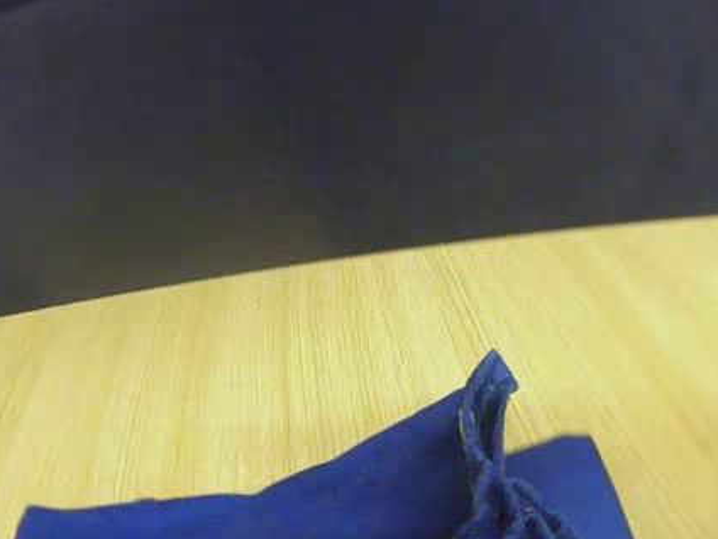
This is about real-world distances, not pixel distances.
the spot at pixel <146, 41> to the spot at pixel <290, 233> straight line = 22.4 cm
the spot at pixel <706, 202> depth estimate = 45.6 cm
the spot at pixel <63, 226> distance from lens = 44.5 cm
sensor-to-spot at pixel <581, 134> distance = 41.0 cm
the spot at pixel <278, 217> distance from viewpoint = 46.2 cm
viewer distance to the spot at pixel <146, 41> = 34.4 cm
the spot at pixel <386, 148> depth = 42.0 cm
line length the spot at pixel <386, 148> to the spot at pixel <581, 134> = 16.1 cm
